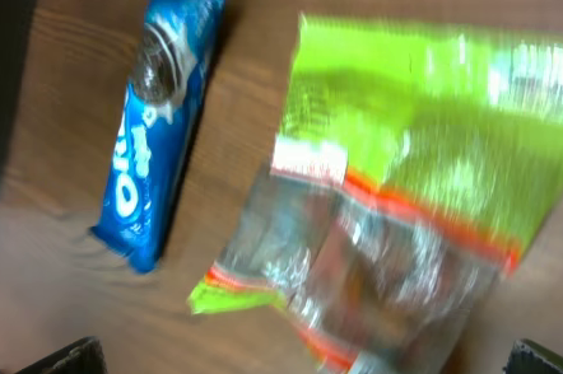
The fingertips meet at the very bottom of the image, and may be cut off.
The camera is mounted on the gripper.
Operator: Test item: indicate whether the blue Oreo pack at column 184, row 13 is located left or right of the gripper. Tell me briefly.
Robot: My answer: left.
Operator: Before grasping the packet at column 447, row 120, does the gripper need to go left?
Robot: No
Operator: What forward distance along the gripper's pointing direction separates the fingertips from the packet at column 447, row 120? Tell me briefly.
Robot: Estimated 11.7 centimeters.
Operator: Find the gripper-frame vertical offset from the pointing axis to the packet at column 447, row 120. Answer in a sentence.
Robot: Move the gripper 3.0 centimeters up.
